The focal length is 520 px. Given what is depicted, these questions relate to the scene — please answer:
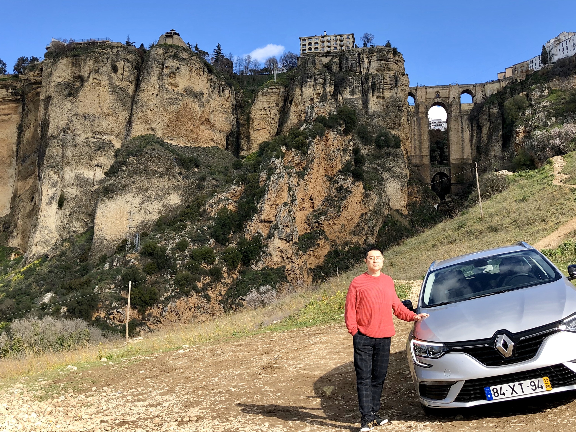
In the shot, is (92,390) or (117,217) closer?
(92,390)

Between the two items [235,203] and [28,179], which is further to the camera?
[28,179]

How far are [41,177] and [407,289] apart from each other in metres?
35.6

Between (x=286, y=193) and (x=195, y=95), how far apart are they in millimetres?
14678

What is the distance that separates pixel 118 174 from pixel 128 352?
96.7 feet

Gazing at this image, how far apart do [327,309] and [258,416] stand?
8.51 m

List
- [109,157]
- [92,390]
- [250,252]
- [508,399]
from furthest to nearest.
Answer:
[109,157] → [250,252] → [92,390] → [508,399]

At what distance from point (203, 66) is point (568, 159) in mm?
29180

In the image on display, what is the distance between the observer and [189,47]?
46874 mm

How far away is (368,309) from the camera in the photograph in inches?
193

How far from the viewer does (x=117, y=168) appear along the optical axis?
39.2 m

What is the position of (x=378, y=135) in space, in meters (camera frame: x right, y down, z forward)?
(7.44, -6.61, 43.12)

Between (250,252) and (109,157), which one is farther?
(109,157)

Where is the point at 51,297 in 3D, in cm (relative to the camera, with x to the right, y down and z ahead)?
(-1423, 488, 3143)

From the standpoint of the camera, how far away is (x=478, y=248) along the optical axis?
21.4 m

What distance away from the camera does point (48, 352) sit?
464 inches

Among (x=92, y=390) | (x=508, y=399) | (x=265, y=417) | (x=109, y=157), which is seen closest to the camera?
(x=508, y=399)

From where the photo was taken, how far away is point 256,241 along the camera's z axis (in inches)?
1307

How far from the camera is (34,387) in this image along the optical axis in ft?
27.3

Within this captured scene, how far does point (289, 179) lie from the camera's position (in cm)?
3541

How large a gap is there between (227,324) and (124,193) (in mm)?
26015

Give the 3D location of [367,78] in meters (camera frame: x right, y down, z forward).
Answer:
(6.92, -11.98, 45.80)

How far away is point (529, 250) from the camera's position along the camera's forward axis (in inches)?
239
